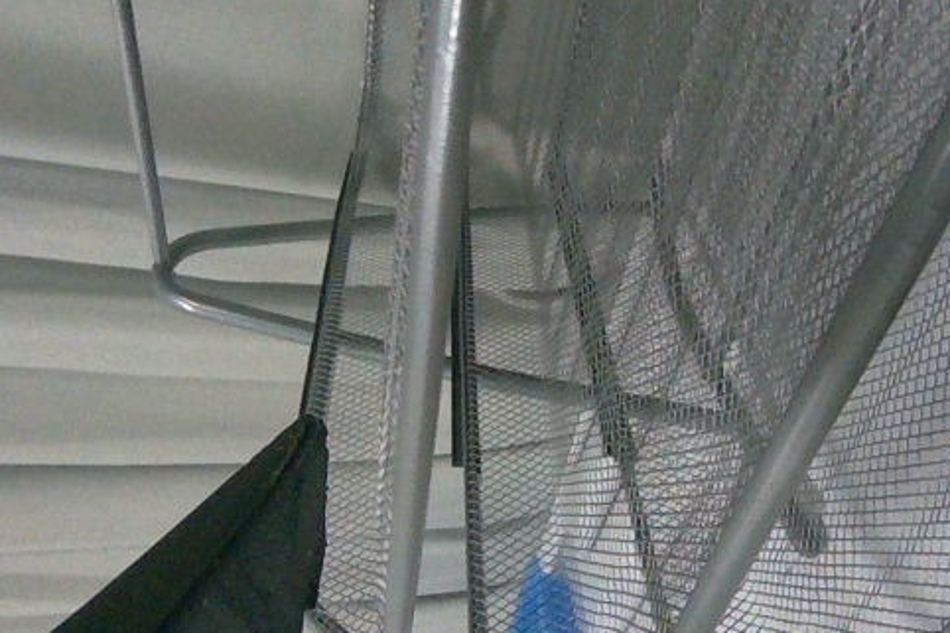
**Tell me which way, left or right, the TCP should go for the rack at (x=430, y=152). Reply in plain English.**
The lateral correction needed for the rack at (x=430, y=152) is to the left.

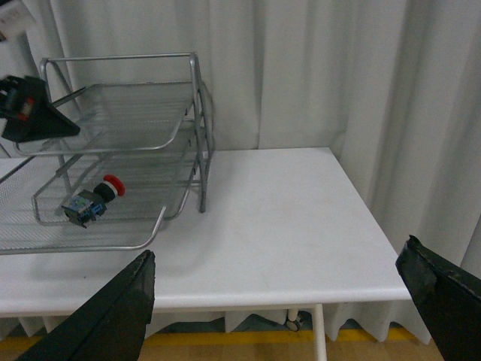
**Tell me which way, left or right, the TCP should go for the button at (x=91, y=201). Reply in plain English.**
The lateral correction needed for the button at (x=91, y=201) is to the left.

